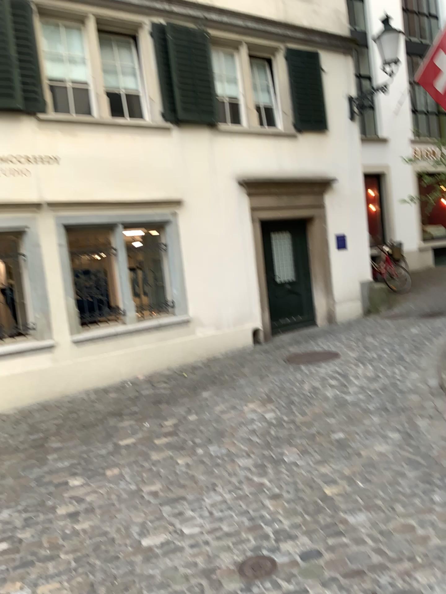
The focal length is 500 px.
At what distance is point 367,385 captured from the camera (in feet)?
16.3

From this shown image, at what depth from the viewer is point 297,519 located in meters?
2.70

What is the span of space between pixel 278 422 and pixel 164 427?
1051mm

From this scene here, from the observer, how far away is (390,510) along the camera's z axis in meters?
2.71

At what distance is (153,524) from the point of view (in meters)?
2.84

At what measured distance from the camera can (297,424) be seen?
4148 millimetres

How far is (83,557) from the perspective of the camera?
2.61m

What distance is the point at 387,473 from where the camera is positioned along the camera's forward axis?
312 centimetres

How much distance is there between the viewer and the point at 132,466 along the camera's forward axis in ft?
12.3

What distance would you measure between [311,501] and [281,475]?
0.40 metres

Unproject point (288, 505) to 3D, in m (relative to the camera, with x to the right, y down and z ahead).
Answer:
(0.37, 1.21, 2.85)

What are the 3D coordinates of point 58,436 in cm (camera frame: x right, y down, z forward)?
(-155, 132, 464)

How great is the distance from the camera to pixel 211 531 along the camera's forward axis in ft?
8.81

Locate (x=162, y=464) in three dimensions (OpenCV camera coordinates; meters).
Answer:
(-0.46, 1.26, 3.70)
